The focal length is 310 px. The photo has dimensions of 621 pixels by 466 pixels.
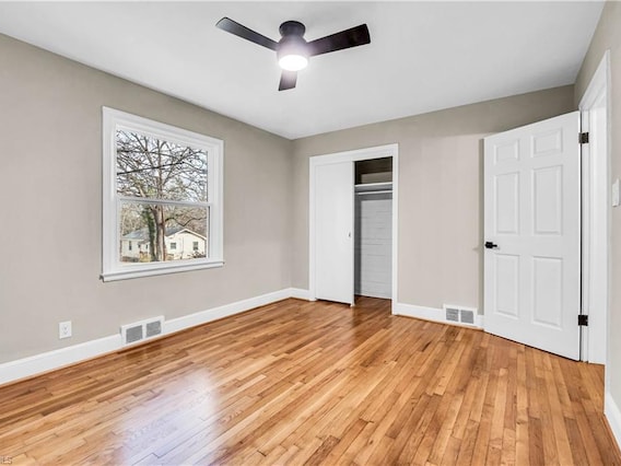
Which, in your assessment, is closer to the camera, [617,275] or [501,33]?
[617,275]

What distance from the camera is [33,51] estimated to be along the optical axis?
2.41 meters

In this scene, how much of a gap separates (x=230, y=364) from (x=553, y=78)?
3876 millimetres

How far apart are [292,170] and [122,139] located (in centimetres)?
250

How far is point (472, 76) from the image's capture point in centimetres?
286

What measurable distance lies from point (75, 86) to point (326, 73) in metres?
2.12

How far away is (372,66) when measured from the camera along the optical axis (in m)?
2.71

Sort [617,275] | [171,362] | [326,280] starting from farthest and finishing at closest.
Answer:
[326,280] > [171,362] > [617,275]

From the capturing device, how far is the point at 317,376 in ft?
7.75

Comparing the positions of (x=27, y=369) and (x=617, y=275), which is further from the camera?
(x=27, y=369)

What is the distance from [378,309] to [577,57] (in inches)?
130

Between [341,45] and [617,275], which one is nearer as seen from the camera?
[617,275]

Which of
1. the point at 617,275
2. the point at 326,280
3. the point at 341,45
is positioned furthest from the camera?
the point at 326,280

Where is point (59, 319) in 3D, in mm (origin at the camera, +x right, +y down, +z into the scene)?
(-2011, 697, 2544)

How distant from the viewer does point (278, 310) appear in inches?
167

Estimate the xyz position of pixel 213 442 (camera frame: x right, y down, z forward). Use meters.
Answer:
(-0.50, 1.09, 1.64)

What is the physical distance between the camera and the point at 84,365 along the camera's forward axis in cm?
256

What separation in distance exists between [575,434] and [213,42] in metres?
3.39

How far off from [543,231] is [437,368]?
160 cm

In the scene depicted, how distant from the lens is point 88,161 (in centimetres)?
271

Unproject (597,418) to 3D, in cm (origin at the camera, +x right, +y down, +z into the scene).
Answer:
(168, 108, 180)

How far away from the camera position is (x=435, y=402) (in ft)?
6.57

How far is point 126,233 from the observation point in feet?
9.96
